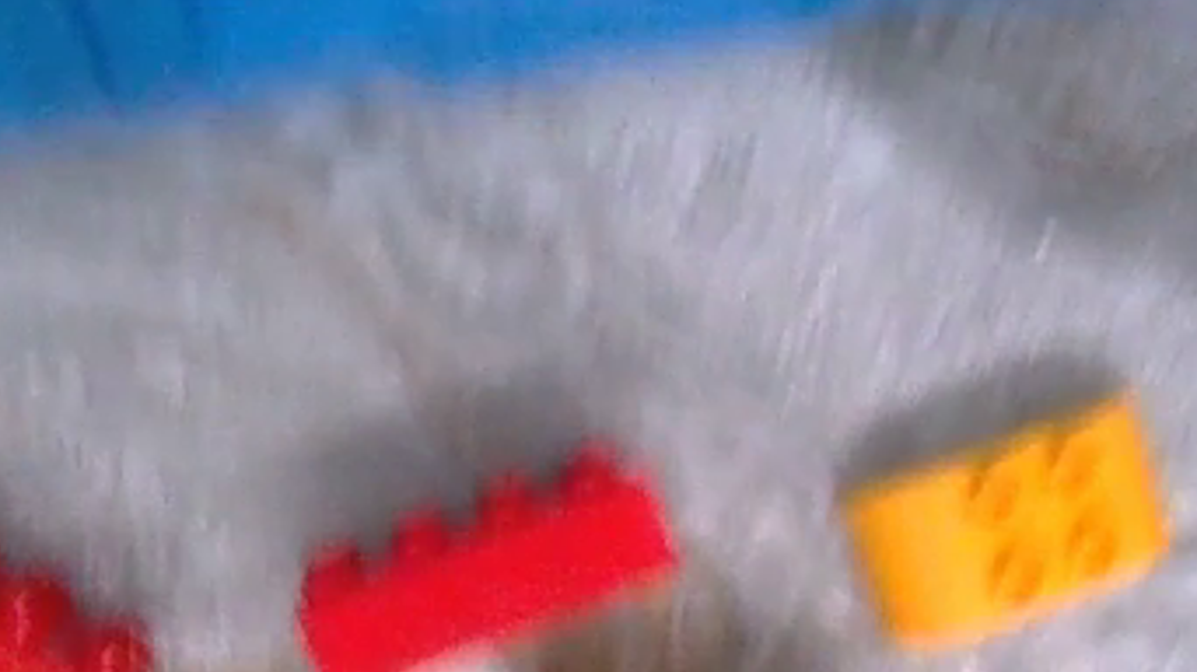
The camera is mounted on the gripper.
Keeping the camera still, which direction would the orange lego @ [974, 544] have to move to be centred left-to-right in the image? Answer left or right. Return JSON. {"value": "left"}
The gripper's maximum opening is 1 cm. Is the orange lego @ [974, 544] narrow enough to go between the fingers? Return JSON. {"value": false}
